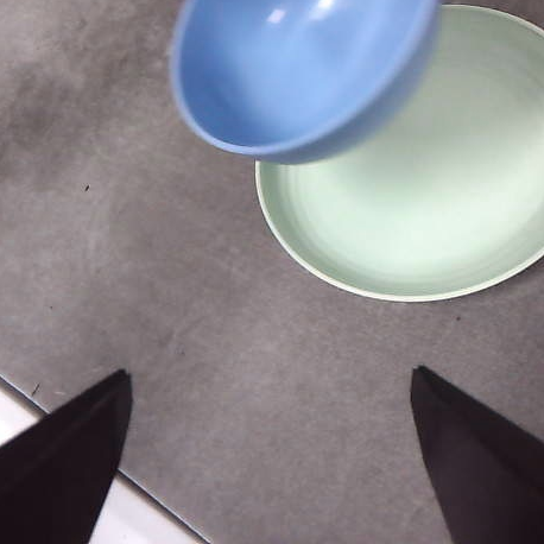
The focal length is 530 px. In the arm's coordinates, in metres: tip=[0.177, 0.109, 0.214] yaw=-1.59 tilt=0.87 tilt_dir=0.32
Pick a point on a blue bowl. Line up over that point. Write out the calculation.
Blue bowl: at (291, 63)
Where the gripper would land: (402, 456)
Error right in the image: about -0.027 m
Error up in the image: about 0.197 m
Image right, in the arm's axes = (cos(yaw), sin(yaw)) = (cos(-1.59), sin(-1.59)) = (-0.019, -1.000)
Image up, in the arm's axes = (-sin(yaw), cos(yaw)) = (1.000, -0.019)
Move = error right * image right + error up * image up = -0.027 * (-0.019, -1.000) + 0.197 * (1.000, -0.019) = (0.198, 0.023) m
Goal = tip + move = (0.177, 0.109) + (0.198, 0.023) = (0.375, 0.132) m
Length of the move = sqrt(0.198^2 + 0.023^2) = 0.199 m
Lined up before moving (within 0.02 m)? 0.199 >= 0.02, so no
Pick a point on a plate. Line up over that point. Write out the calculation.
Plate: at (470, 184)
Where the gripper would land: (402, 456)
Error right in the image: about 0.056 m
Error up in the image: about 0.151 m
Image right, in the arm's axes = (cos(yaw), sin(yaw)) = (cos(-1.59), sin(-1.59)) = (-0.019, -1.000)
Image up, in the arm's axes = (-sin(yaw), cos(yaw)) = (1.000, -0.019)
Move = error right * image right + error up * image up = 0.056 * (-0.019, -1.000) + 0.151 * (1.000, -0.019) = (0.150, -0.059) m
Goal = tip + move = (0.177, 0.109) + (0.150, -0.059) = (0.327, 0.050) m
Length of the move = sqrt(0.150^2 + (-0.059)^2) = 0.161 m
Lined up before moving (within 0.02 m)? 0.161 >= 0.02, so no
